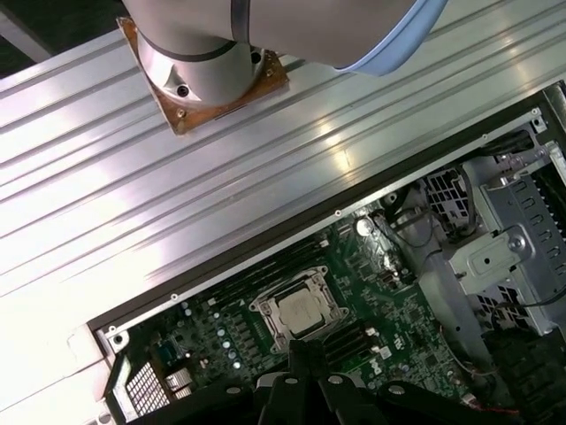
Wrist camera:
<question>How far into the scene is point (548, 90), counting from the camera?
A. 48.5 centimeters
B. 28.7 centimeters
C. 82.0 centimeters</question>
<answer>B.</answer>
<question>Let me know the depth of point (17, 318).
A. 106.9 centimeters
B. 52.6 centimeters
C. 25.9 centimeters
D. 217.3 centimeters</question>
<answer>C.</answer>
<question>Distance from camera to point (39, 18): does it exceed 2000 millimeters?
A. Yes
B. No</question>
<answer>B.</answer>
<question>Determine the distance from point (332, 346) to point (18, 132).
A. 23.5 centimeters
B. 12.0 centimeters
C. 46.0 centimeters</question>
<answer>C.</answer>
